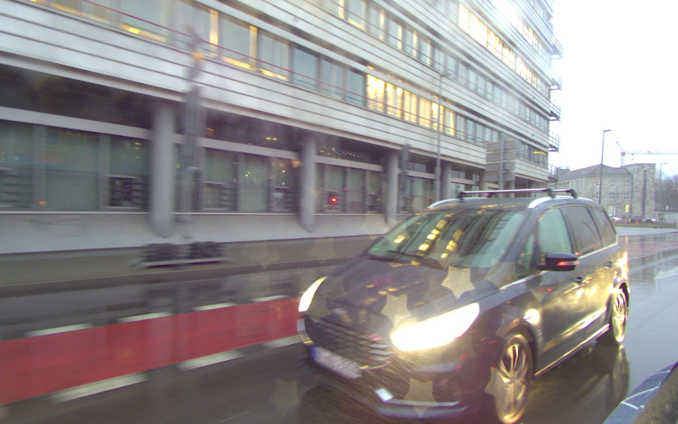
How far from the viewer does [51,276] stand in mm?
7375

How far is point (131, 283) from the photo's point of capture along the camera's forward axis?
25.8 ft

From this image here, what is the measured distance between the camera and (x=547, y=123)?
38.9 m

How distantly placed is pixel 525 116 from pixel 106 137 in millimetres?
32683

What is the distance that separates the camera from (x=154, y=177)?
11.2 meters

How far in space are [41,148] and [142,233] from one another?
3.24m

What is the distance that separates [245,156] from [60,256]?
6930mm

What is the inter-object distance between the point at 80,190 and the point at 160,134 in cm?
263

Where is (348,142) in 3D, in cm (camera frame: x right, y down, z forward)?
(44, -318, 1856)

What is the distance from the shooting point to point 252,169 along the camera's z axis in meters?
14.8

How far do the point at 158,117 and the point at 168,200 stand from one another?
2.36 meters

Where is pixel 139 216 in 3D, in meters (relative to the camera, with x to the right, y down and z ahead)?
(-5.96, 0.13, 11.31)

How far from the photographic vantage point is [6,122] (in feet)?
30.5

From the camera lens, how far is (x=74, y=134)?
1052cm

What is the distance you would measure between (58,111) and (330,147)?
34.3ft

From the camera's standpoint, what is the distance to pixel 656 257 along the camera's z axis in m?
15.1

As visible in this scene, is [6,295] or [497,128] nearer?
[6,295]

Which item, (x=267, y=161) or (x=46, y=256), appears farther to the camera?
(x=267, y=161)

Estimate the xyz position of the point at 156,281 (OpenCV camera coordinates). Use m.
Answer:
(-3.90, 1.43, 8.13)

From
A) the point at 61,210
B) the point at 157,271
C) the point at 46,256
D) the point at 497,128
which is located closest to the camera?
the point at 157,271

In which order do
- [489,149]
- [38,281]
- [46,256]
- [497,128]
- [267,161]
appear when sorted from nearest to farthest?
[38,281], [46,256], [267,161], [489,149], [497,128]

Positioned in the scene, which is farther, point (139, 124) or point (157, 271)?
point (139, 124)

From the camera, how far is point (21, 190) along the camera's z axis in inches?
375
